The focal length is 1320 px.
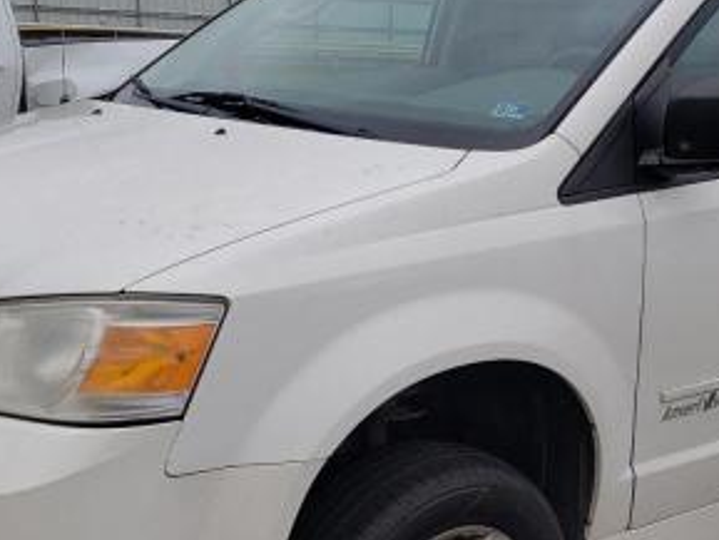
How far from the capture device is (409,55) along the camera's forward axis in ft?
10.2

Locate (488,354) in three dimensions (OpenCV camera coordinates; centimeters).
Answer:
(24, 16, 241)

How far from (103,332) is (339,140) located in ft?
2.54

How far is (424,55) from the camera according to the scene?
3081 mm

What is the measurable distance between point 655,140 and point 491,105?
1.14 ft

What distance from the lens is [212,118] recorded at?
304 centimetres

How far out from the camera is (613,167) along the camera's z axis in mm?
2662

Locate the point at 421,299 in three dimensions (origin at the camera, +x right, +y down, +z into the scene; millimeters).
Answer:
(112, 54, 2361)

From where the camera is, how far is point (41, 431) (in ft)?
6.94

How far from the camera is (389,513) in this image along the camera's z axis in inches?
92.3

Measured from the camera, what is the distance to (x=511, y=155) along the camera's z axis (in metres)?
2.55

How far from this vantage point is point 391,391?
2297mm

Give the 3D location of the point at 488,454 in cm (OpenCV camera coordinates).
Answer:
(26, 37, 264)

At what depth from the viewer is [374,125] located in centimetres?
279
